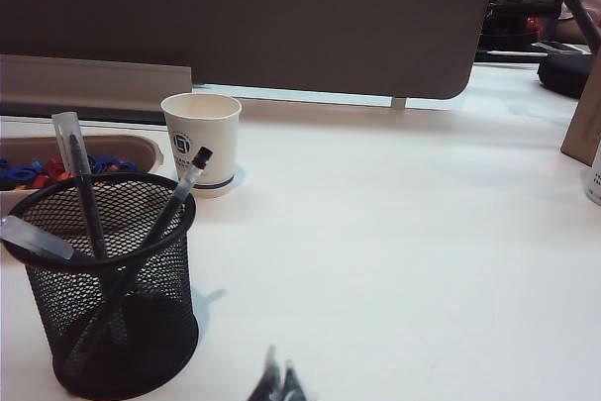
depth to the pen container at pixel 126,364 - 245 millimetres
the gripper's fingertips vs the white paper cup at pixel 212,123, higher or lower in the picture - Lower
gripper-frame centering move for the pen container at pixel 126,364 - Left by 100 millimetres, down by 122 millimetres
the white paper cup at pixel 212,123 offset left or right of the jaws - Left by 95 millimetres
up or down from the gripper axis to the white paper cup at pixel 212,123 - Down
